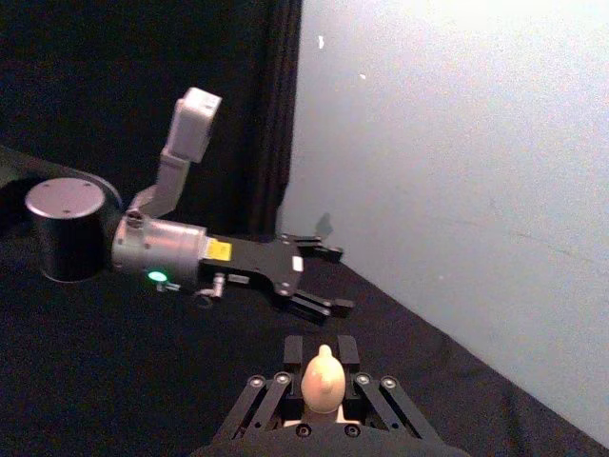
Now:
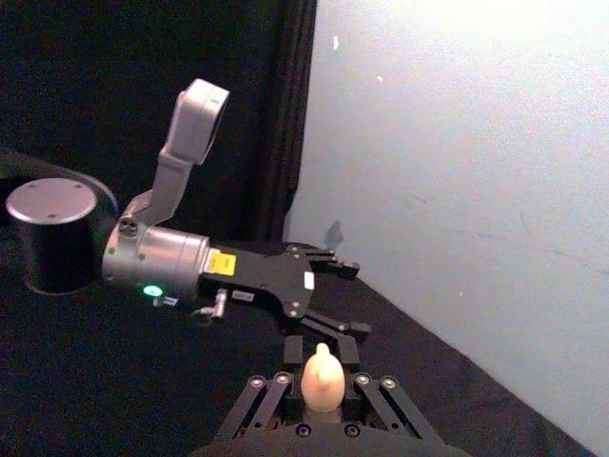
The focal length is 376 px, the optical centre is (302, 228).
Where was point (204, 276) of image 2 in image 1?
[203, 262]
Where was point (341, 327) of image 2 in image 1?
[326, 303]
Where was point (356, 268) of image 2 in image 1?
[340, 252]
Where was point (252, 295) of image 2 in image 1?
[247, 278]
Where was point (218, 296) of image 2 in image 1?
[216, 279]
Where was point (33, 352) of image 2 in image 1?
[47, 337]
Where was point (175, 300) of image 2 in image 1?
[177, 286]
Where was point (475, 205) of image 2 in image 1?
[451, 194]
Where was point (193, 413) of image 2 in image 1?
[196, 386]
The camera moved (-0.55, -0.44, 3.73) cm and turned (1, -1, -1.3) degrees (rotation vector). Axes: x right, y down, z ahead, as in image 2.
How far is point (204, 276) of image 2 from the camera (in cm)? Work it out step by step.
Match in image 1: (203, 262)
Lens distortion: small
With the camera's turn undone = (203, 262) rotated by (-1, 1, 1.3) degrees = (209, 266)
Disparity in y = 266 - 276 = -10 px
Pixels from centre = 266 - 228 = 38 px
Depth = (focal length * move down - pixels from centre * move ahead) / disparity = (376 * (-0.44) - 38 * 3.73) / (-10) = (-165.44 - 141.74) / (-10) = -307.18 / (-10) = 30.7 cm
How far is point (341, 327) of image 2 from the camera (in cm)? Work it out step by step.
Match in image 1: (326, 303)
Lens distortion: small
With the camera's turn undone = (326, 303) rotated by (-1, 1, 1.3) degrees = (331, 311)
Disparity in y = 311 - 327 = -16 px
Pixels from centre = 311 - 228 = 83 px
Depth = (focal length * move down - pixels from centre * move ahead) / disparity = (376 * (-0.44) - 83 * 3.73) / (-16) = (-165.44 - 309.59) / (-16) = -475.03 / (-16) = 29.7 cm
